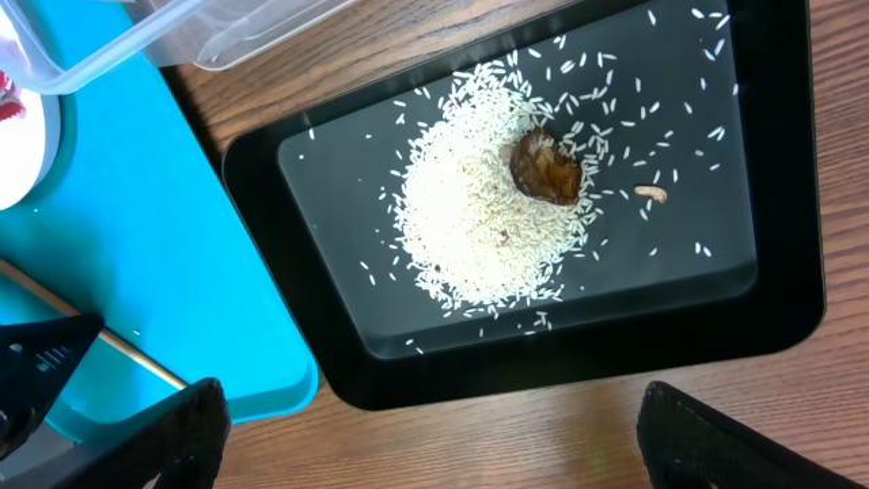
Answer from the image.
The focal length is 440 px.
Robot, how far forward along the gripper's pointing direction is the black tray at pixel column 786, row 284 from your fingertips in cm? Answer: About 12.6 cm, forward only.
Which way is the black tray from the fingertips, left or right, and how far in cm? Answer: Best guess: 18.4 cm to the right.
